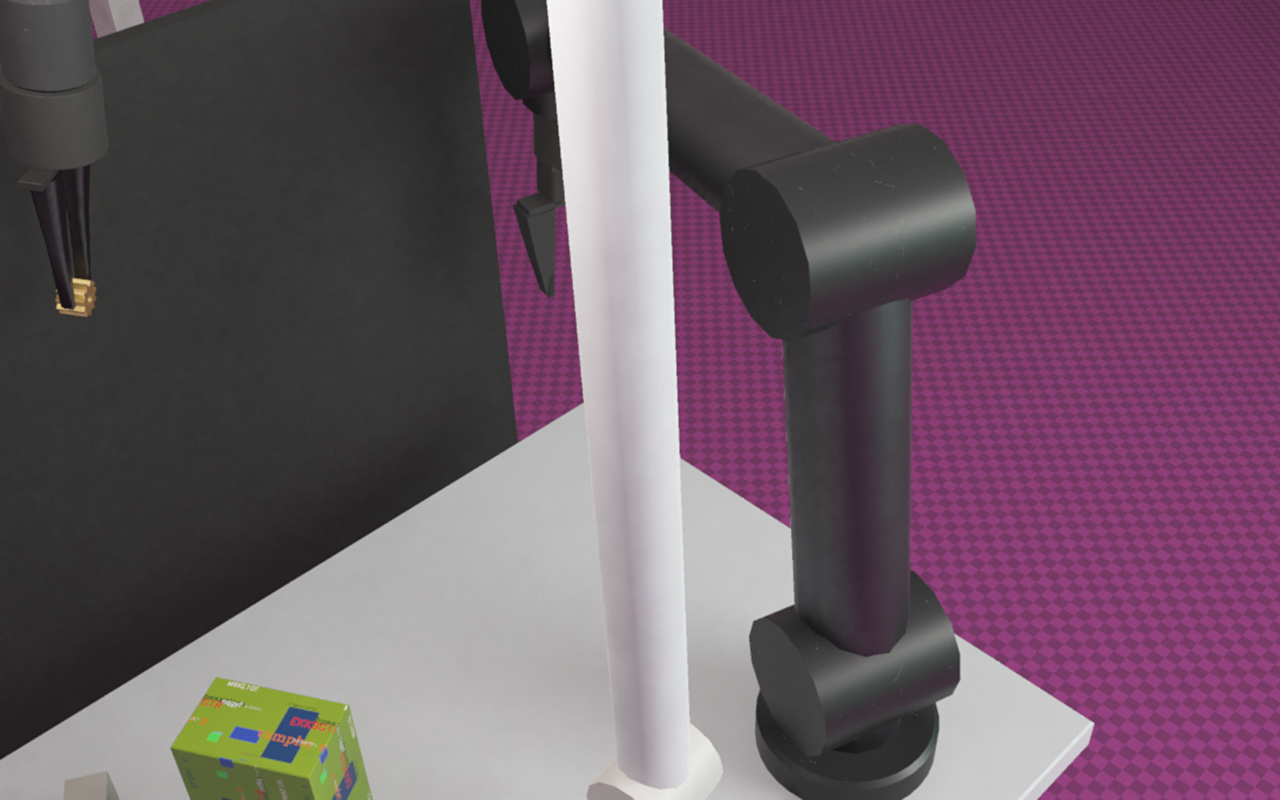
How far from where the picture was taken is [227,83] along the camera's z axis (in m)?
1.116

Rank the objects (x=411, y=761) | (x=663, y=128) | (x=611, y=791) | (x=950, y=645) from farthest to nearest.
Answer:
(x=411, y=761) > (x=950, y=645) > (x=611, y=791) > (x=663, y=128)

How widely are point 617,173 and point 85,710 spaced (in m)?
0.763

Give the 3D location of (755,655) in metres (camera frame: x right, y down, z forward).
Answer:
(0.086, 0.191, 1.023)

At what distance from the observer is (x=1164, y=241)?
10.190 feet

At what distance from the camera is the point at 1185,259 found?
9.994 feet

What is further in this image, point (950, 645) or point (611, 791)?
point (950, 645)

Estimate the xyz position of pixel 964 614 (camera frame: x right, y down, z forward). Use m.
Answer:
(0.532, 0.352, 2.247)

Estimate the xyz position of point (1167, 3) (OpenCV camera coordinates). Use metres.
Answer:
(1.590, -1.195, 4.132)

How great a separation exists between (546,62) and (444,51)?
0.188 metres

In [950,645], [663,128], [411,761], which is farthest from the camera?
[411,761]

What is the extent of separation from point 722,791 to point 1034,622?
133.4 cm

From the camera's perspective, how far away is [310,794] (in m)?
0.867

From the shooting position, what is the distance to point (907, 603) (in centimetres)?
96.1

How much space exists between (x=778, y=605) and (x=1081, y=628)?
3.988 feet

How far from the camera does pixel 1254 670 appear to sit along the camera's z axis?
2140mm

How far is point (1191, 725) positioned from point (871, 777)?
127.4 cm

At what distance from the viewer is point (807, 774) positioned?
100.0cm

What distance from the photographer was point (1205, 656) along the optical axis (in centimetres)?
216.5

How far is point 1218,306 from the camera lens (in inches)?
114.29

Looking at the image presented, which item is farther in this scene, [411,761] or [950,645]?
[411,761]

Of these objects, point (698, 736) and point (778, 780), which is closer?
point (698, 736)

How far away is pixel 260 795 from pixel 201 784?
0.142ft
